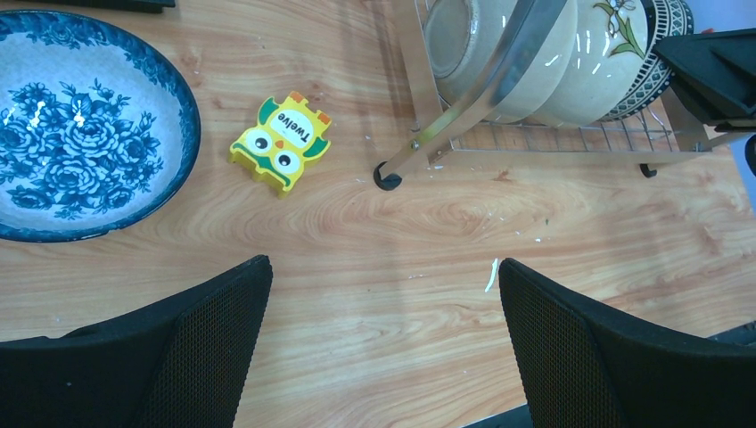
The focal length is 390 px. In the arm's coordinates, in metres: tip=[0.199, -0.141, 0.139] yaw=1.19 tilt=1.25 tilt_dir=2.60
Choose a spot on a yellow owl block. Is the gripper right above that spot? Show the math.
Yellow owl block: pixel (282, 146)
Going straight down, the gripper lands at: (301, 301)
Offset right in the image ≈ -0.028 m
Offset up in the image ≈ 0.102 m
Image right, in the arm's axes = (cos(yaw), sin(yaw)) = (cos(1.19), sin(1.19)) = (0.372, 0.928)
Image up, in the arm's axes = (-sin(yaw), cos(yaw)) = (-0.928, 0.372)
Move = offset right × image right + offset up × image up = -0.028 × (0.372, 0.928) + 0.102 × (-0.928, 0.372) = (-0.105, 0.012) m
Target = tip + move = (0.199, -0.141) + (-0.105, 0.012) = (0.094, -0.129) m
Distance to move = √((-0.105)² + 0.012²) = 0.106 m
Lined up (within 0.02 m)? 0.106 ≥ 0.02, so no
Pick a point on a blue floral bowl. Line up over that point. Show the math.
Blue floral bowl: pixel (101, 111)
Going straight down, the gripper lands at: (301, 301)
Offset right in the image ≈ -0.134 m
Offset up in the image ≈ 0.099 m
Image right, in the arm's axes = (cos(yaw), sin(yaw)) = (cos(1.19), sin(1.19)) = (0.372, 0.928)
Image up, in the arm's axes = (-sin(yaw), cos(yaw)) = (-0.928, 0.372)
Move = offset right × image right + offset up × image up = -0.134 × (0.372, 0.928) + 0.099 × (-0.928, 0.372) = (-0.142, -0.088) m
Target = tip + move = (0.199, -0.141) + (-0.142, -0.088) = (0.057, -0.229) m
Distance to move = √((-0.142)² + (-0.088)²) = 0.167 m
Lined up already (within 0.02 m)? 0.167 ≥ 0.02, so no
